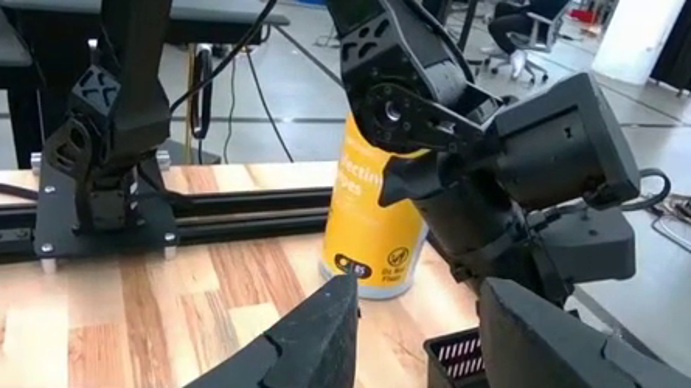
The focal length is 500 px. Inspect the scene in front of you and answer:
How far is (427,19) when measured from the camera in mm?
327

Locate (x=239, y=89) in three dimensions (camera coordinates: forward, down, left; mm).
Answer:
(3451, -700, 700)

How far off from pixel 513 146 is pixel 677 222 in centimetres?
333.1

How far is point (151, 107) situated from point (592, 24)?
666.9cm

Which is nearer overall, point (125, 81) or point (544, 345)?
point (544, 345)

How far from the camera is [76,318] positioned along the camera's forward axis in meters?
0.441

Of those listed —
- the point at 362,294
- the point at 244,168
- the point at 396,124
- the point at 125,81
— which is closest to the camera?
the point at 396,124

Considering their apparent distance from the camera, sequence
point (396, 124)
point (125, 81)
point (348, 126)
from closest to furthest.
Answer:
point (396, 124) → point (125, 81) → point (348, 126)

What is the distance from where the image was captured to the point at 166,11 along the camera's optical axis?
1.378 feet

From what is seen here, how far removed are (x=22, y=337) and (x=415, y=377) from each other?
1.073ft

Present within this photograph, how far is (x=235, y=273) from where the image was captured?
52.7 centimetres

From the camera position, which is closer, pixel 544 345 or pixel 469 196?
pixel 544 345

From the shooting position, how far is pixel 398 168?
1.090ft

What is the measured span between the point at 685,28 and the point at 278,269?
6.469 metres

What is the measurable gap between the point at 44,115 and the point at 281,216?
49.2cm

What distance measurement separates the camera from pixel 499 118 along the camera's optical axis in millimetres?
292

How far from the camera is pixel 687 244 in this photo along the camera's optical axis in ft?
9.027

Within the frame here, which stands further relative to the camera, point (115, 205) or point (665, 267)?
point (665, 267)

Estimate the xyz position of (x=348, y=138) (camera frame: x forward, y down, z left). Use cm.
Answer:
(47.5, -5.1, -0.4)

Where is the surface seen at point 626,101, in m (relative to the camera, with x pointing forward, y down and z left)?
(5.120, -0.961, -2.926)

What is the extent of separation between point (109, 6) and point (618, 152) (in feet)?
1.244

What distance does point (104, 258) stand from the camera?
20.23 inches

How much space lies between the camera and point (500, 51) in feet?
17.740
